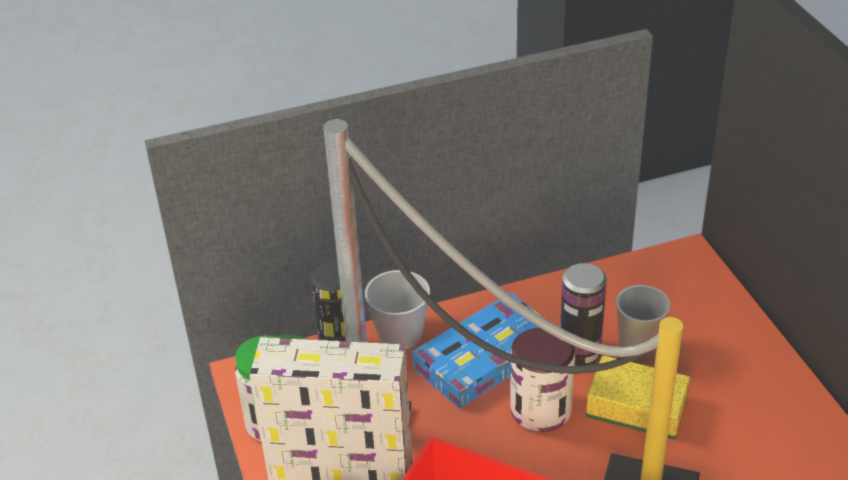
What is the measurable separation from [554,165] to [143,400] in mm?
1137

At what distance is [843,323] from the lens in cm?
149.5

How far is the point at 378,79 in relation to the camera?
11.406 ft

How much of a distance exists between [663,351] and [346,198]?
35.9cm

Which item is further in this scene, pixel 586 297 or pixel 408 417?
pixel 586 297

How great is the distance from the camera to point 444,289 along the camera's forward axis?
6.480 feet

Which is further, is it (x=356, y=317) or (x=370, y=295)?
(x=370, y=295)

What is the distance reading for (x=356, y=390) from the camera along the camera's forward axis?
1.32 meters

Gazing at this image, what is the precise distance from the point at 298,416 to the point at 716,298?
0.62m

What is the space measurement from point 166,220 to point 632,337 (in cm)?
64.4

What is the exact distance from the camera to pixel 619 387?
151.0 centimetres

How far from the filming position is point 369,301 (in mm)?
1587

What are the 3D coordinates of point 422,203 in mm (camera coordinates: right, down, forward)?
(-2, -53, 1850)

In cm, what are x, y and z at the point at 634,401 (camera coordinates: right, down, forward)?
(24.9, 19.1, 149.3)

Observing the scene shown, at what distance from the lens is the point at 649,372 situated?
1527 mm

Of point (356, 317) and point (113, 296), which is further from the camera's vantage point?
point (113, 296)

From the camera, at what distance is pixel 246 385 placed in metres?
1.45

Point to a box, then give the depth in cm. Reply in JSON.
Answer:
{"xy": [332, 409], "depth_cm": 134.5}
